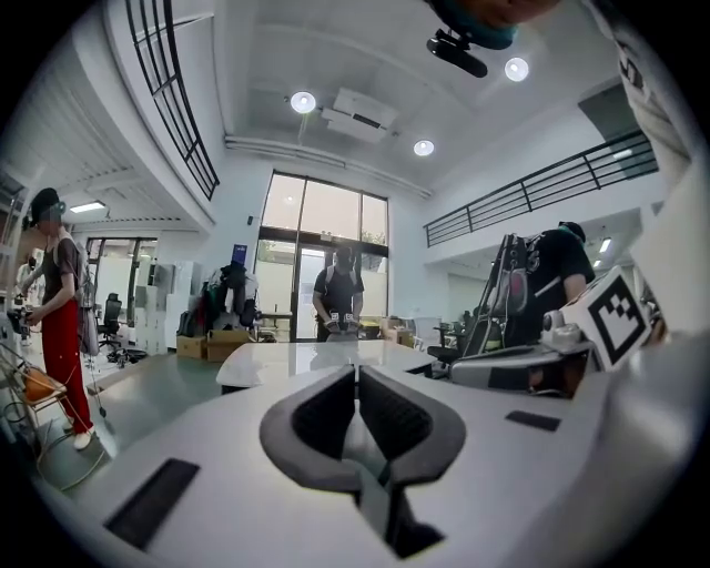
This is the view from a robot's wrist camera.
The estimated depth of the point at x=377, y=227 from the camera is 4.917 meters.
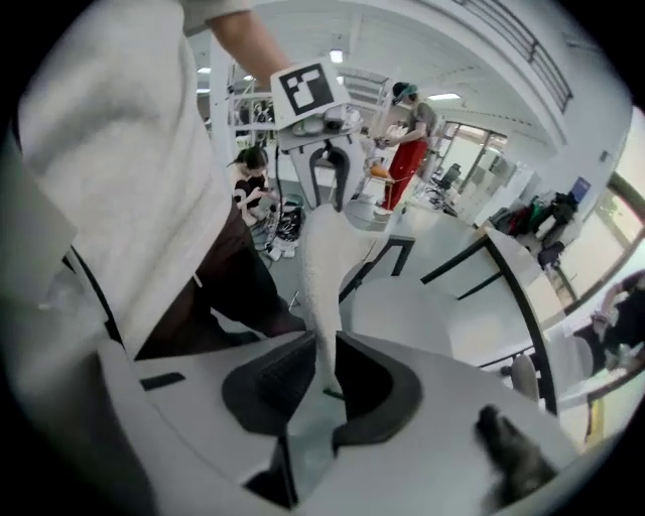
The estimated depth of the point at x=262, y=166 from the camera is 0.919 meters.
